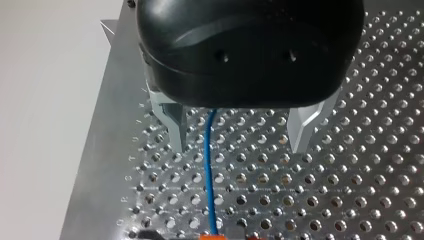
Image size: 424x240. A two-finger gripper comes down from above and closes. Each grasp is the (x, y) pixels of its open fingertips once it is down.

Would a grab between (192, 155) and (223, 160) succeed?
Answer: Yes

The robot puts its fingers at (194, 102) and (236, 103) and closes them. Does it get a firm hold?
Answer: No

